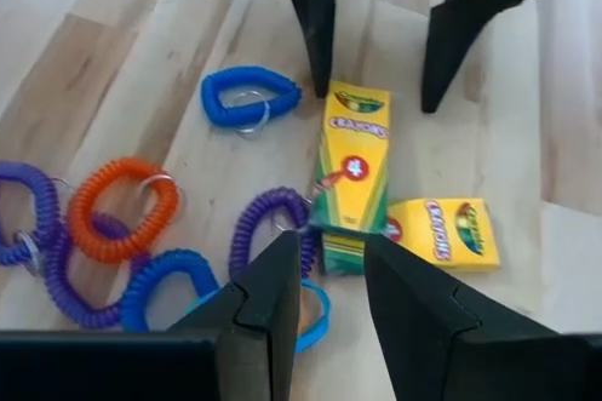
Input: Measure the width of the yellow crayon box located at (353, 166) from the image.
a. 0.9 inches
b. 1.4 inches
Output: b
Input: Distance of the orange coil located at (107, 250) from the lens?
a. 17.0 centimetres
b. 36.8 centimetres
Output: a
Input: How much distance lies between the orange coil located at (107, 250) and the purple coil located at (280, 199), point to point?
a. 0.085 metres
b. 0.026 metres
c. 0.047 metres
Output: a
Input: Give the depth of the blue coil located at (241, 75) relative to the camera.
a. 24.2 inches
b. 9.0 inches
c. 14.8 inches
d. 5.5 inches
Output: b
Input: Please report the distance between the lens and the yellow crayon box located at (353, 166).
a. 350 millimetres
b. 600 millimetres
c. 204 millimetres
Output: c
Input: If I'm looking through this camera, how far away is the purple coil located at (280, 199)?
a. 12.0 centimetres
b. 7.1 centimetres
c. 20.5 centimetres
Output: c
